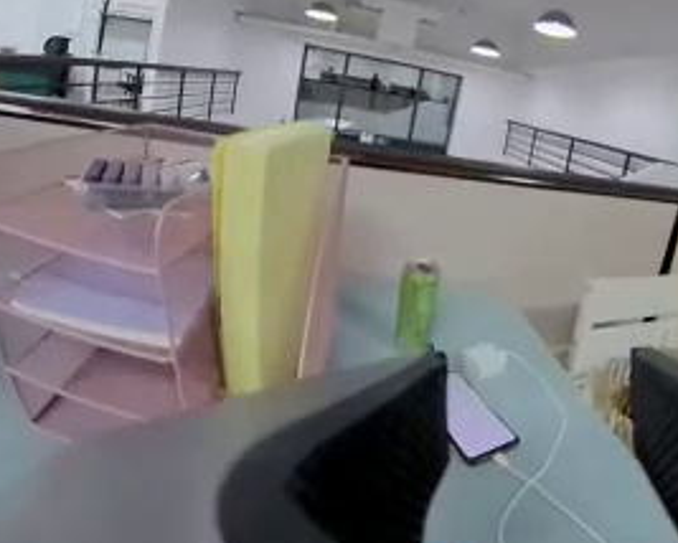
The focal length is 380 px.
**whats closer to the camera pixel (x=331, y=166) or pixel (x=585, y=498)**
pixel (x=585, y=498)

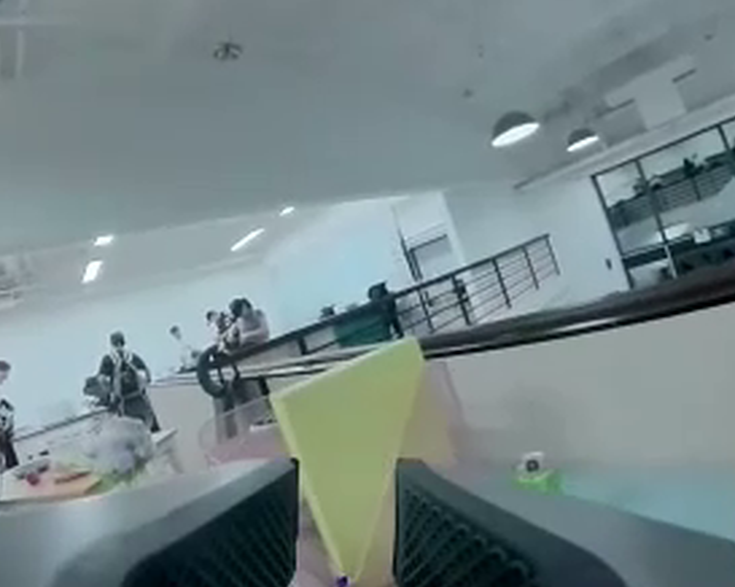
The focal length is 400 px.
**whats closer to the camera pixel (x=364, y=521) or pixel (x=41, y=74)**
pixel (x=364, y=521)

